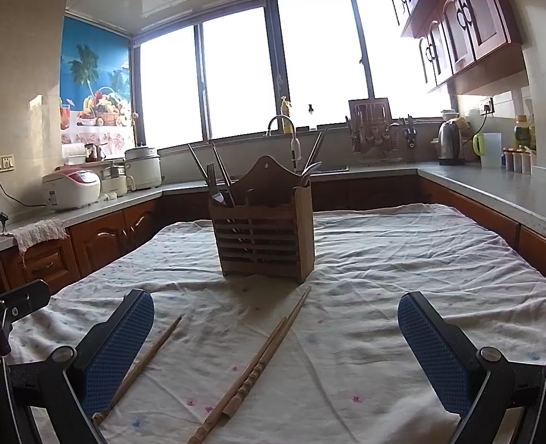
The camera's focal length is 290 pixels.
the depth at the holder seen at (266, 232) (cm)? about 43 centimetres
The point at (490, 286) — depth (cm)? about 29 centimetres
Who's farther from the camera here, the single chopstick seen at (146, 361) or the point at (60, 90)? the point at (60, 90)
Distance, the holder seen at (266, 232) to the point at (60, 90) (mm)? about 2025 millimetres
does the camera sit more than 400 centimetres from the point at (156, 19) nope
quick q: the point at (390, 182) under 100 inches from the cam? yep
